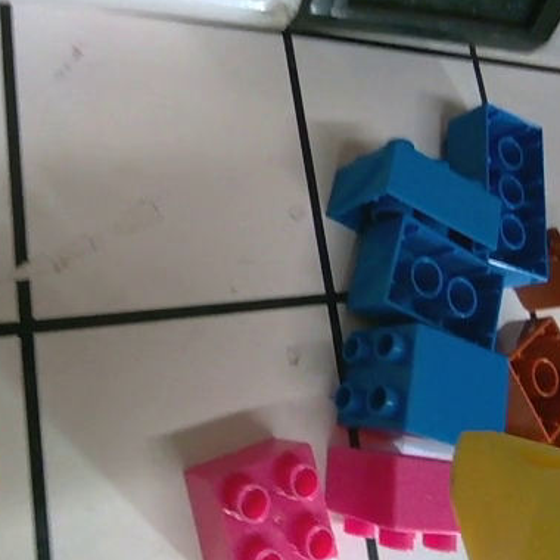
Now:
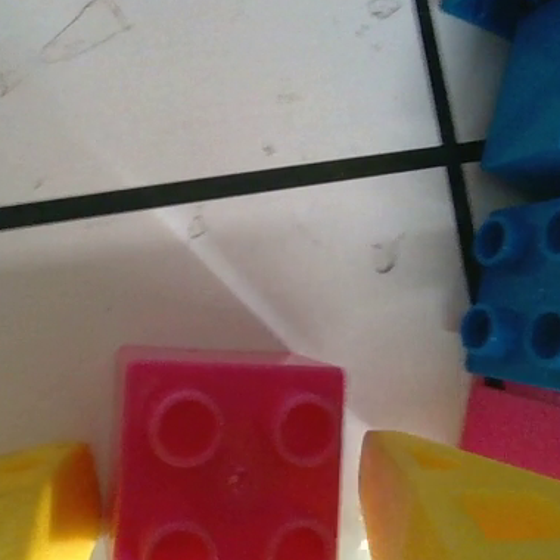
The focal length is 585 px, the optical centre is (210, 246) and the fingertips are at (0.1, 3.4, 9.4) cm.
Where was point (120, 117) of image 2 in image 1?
[155, 267]
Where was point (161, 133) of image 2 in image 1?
[178, 277]
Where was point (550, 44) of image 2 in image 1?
[380, 246]
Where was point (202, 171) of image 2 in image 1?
[199, 300]
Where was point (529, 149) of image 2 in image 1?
[369, 301]
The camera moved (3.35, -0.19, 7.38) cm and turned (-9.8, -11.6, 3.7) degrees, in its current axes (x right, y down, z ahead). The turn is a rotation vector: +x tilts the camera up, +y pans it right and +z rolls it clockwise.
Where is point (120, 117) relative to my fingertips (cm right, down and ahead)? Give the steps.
Same point in image 1: (155, 267)
Lens distortion: small
Without the rotation = (155, 267) rotated by (9.8, 11.6, -3.7) degrees = (272, 166)
Disparity in x = 272 − 120 = 152 px
Pixels from centre = 272 − 210 = 62 px
Depth = (focal length × move right − pixels from centre × move ahead) / disparity = (585 × 3.35 − 62 × 7.38) / 152 = (1959.75 − 457.56) / 152 = 1502.19 / 152 = 9.9 cm
Right of the camera = (x − centre x) × depth / focal length = (120 − 210) × 9.9 / 585 = -1.5 cm
Down from the camera = (y − centre y) × depth / focal length = (117 − 246) × 9.9 / 585 = -2.2 cm
From the fingertips = (right, down, depth) − fingertips = (-1.5, -2.2, 9.9) − (0.1, 3.4, 9.4) = (-1.6, -5.6, 0.5) cm
Between the fingers? no
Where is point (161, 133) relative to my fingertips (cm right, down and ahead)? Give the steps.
Same point in image 1: (178, 277)
Lens distortion: small
Without the rotation = (178, 277) rotated by (9.8, 11.6, -3.7) degrees = (296, 174)
Disparity in x = 296 − 161 = 135 px
Pixels from centre = 296 − 210 = 86 px
Depth = (focal length × move right − pixels from centre × move ahead) / disparity = (585 × 3.35 − 86 × 7.38) / 135 = (1959.75 − 634.68) / 135 = 1325.07 / 135 = 9.8 cm
Right of the camera = (x − centre x) × depth / focal length = (161 − 210) × 9.8 / 585 = -0.8 cm
Down from the camera = (y − centre y) × depth / focal length = (133 − 246) × 9.8 / 585 = -1.9 cm
From the fingertips = (right, down, depth) − fingertips = (-0.8, -1.9, 9.8) − (0.1, 3.4, 9.4) = (-0.9, -5.3, 0.4) cm
Between the fingers? no
